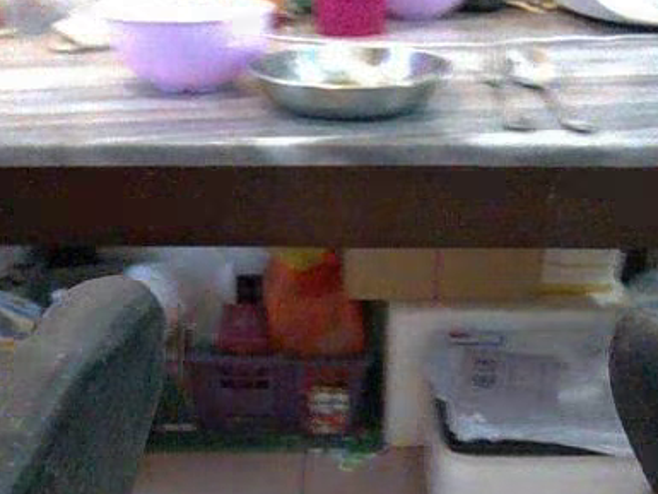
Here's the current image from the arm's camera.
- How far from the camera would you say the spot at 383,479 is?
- 114.7 centimeters
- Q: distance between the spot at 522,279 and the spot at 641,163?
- 60.7 centimeters
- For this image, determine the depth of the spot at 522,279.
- 106.3 centimeters
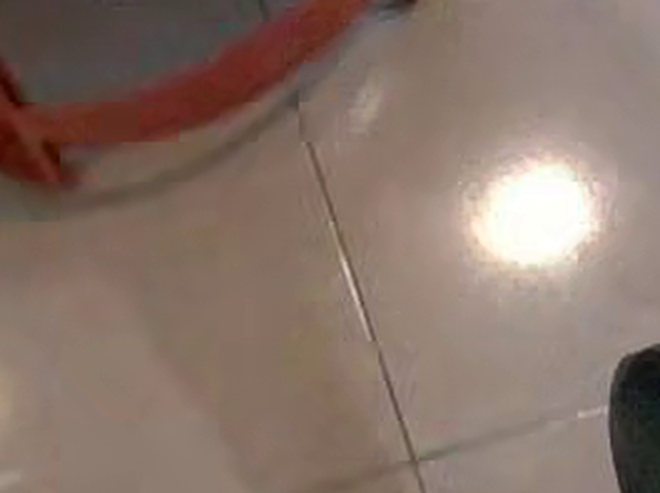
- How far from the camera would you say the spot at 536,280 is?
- 66.3 centimeters
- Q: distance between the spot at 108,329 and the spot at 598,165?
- 33.5 centimeters
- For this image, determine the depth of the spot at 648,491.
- 9.9 centimeters
